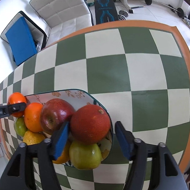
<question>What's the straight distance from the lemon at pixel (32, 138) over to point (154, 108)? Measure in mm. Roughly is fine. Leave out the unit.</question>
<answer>246</answer>
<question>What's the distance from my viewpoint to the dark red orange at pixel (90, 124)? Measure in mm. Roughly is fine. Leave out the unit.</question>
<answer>98</answer>
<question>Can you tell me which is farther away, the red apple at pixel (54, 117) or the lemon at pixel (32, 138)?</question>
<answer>lemon</answer>
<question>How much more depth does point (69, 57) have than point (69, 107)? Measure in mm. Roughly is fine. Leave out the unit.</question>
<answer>54</answer>
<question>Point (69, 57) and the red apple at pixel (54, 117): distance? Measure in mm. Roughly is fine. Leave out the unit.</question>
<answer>138</answer>
